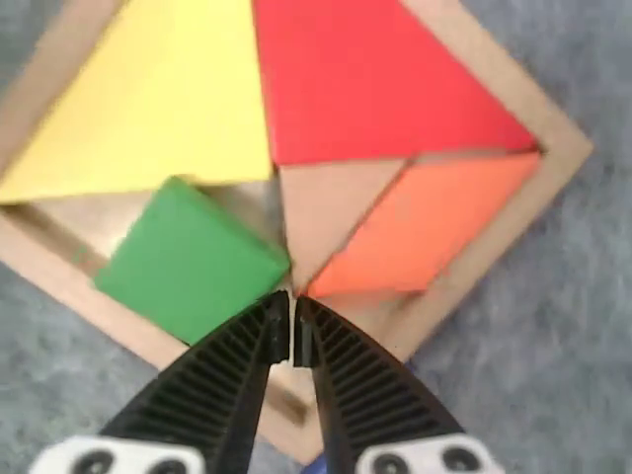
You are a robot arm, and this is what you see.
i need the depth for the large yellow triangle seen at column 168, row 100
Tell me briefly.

About 11.0 cm from the camera.

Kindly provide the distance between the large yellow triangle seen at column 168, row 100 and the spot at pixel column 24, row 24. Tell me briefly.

About 4.2 cm apart.

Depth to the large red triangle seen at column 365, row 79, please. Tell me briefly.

Estimated at 11.2 cm.

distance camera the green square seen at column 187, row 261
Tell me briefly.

Roughly 11.3 cm from the viewpoint.

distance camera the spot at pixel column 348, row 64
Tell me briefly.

About 11.1 cm from the camera.

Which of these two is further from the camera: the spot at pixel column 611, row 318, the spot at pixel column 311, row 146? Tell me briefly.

The spot at pixel column 611, row 318 is the farther one.

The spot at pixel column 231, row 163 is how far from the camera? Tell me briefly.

11.3 cm.

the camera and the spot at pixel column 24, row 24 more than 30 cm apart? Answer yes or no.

no

